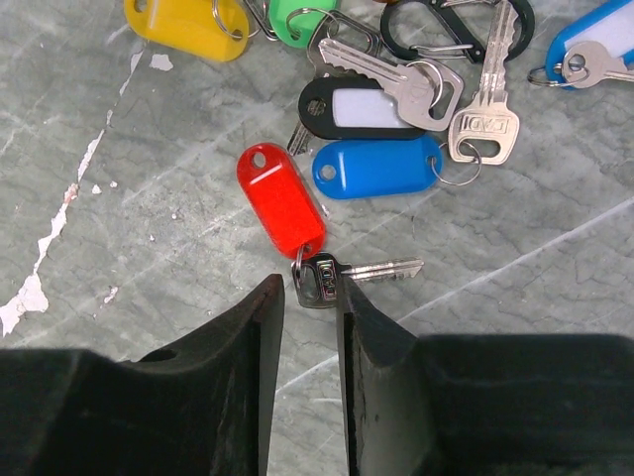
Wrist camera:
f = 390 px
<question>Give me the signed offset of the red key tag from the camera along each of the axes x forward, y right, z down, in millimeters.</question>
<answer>(153, -21, -21)</answer>
